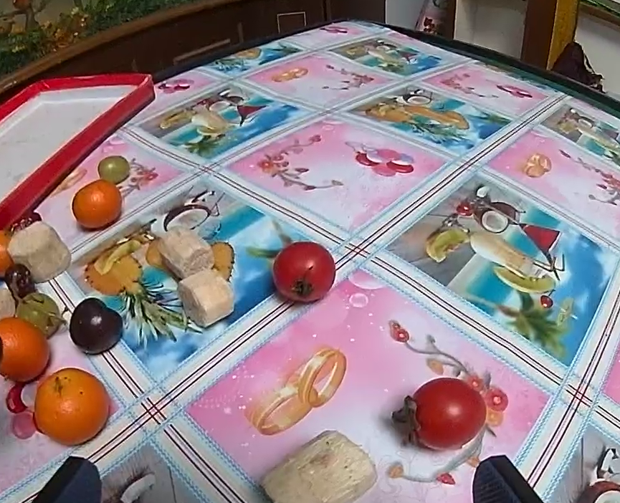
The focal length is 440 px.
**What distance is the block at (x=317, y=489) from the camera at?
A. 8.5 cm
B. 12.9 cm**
B

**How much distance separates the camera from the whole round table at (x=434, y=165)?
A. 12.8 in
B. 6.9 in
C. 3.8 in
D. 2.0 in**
A

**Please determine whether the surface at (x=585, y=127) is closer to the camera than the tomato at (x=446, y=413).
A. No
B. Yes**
A

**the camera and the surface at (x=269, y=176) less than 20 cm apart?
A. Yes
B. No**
B

